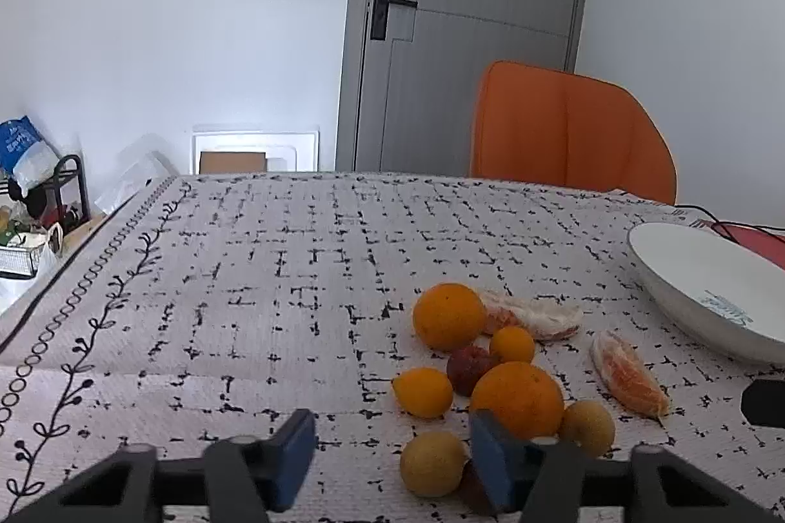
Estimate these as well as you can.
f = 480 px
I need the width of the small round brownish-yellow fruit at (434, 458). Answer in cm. 2.4
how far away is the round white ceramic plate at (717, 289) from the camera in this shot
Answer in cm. 36.8
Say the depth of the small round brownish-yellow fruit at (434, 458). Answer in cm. 17.2
